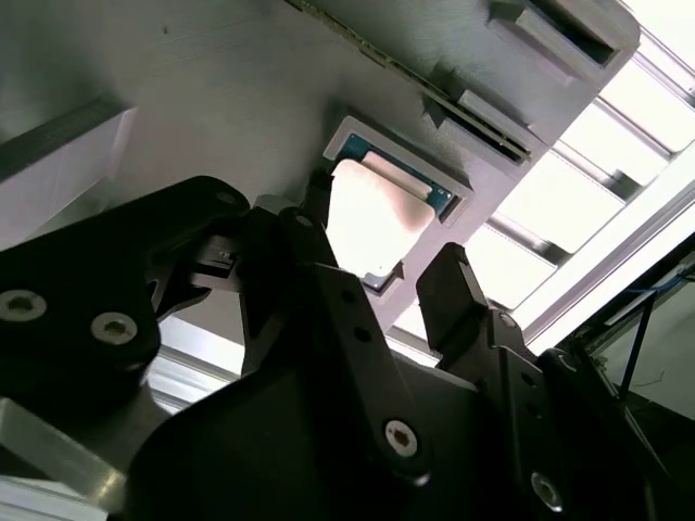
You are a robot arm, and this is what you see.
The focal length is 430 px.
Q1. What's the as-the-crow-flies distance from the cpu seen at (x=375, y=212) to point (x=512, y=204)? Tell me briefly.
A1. The distance from the cpu seen at (x=375, y=212) to point (x=512, y=204) is 6.2 cm.

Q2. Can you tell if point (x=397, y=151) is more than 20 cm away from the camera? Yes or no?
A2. No.

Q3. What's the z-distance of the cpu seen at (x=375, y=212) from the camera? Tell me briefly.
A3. The estimated depth of the cpu seen at (x=375, y=212) from the camera is 16.4 cm.

